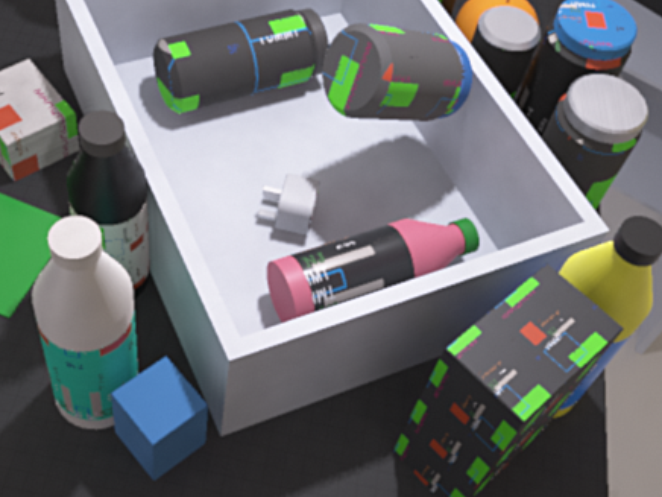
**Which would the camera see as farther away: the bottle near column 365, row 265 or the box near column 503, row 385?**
It's the bottle.

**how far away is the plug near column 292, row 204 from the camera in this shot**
About 30.3 inches.

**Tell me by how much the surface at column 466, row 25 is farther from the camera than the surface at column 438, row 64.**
By about 6.7 inches.

